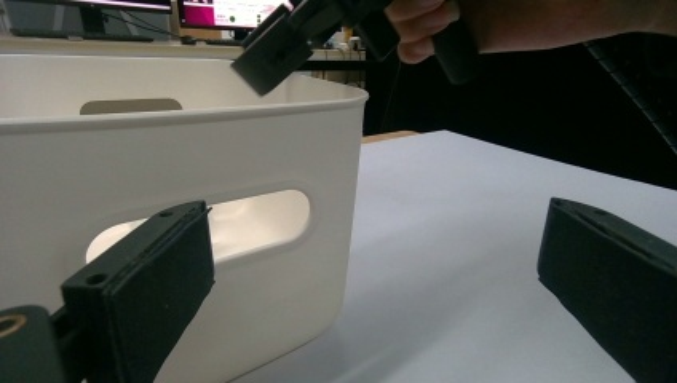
When you look at this picture and think about how far things are from the camera, which would you say is nearer, the surface at (422, 205) or the surface at (609, 259)? Answer in a sentence. Answer: The nearer one is the surface at (609, 259).
Estimate how far from the lens the surface at (217, 326) is. Answer in millimeters. No need to be exact. Tell me briefly. Answer: 157 millimetres.
Tell me the distance from the viewpoint to the surface at (561, 288). Answer in millimeters. No need to be exact. Tell me briefly. Answer: 82 millimetres, roughly.
checking depth order, the surface at (75, 96) or the surface at (190, 157) nearer the camera? Answer in a sentence. Answer: The surface at (190, 157) is nearer.
Guess how far the surface at (427, 168) is from the lens. Answer in millimeters. No need to be exact. Tell me briefly. Answer: Somewhere near 524 millimetres.
Give me the direct distance from the surface at (190, 157) to the surface at (422, 205). Answer in millimeters. No need to be exact. Answer in a sentence. Answer: That's roughly 323 millimetres.
